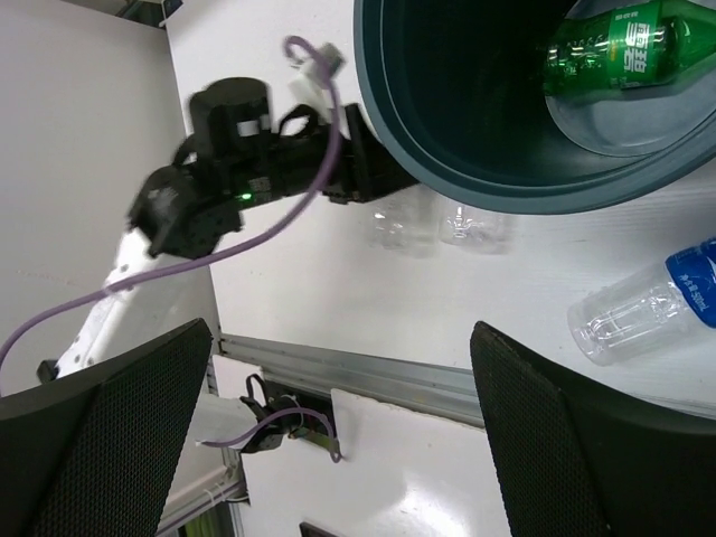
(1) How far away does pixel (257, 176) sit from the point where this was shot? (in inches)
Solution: 16.3 inches
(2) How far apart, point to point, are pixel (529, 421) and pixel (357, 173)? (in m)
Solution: 0.381 meters
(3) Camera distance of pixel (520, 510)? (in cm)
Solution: 10.2 centimeters
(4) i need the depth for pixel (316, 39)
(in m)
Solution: 0.621 meters
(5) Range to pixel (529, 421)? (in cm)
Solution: 9.6 centimeters
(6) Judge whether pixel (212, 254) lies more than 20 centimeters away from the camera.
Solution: Yes
